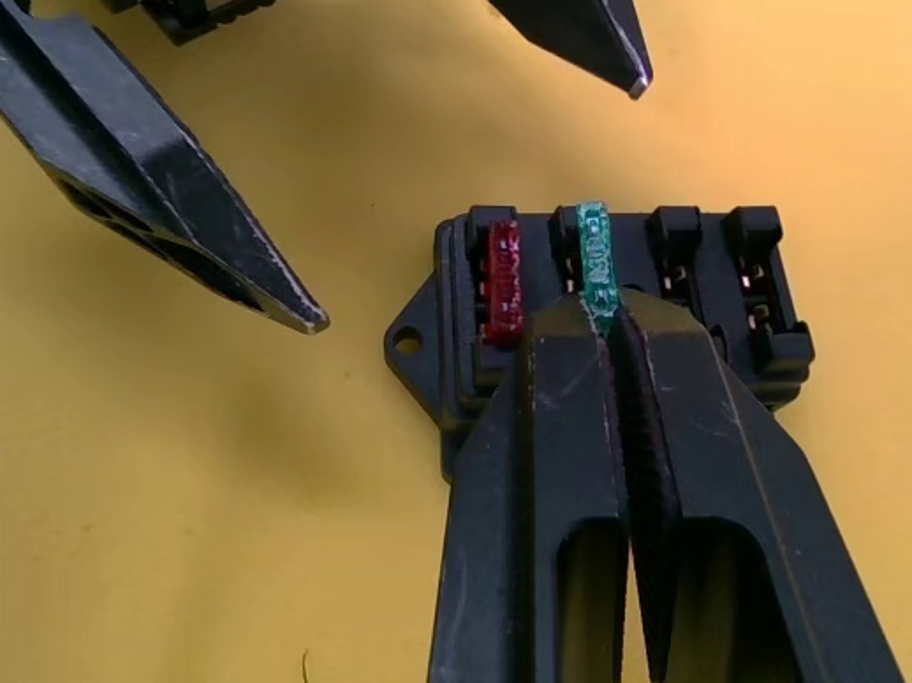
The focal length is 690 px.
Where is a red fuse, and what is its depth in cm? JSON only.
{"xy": [502, 261], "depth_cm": 13.0}
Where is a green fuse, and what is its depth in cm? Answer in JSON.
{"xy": [601, 291], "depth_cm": 10.4}
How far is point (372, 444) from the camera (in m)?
0.13
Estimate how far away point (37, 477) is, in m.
0.12
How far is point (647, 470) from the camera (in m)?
0.07
